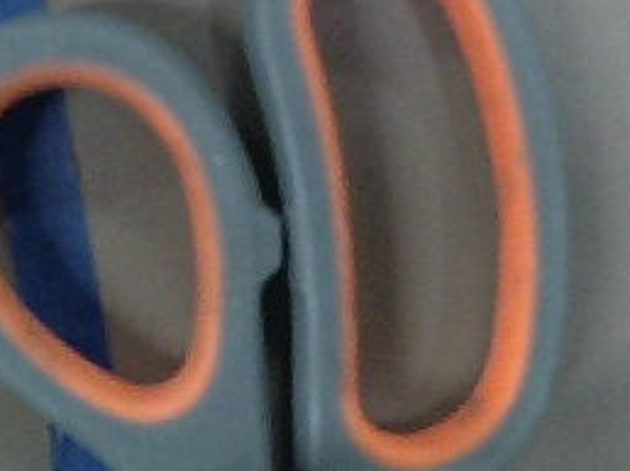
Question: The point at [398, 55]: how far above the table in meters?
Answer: Approximately 0.000 m.

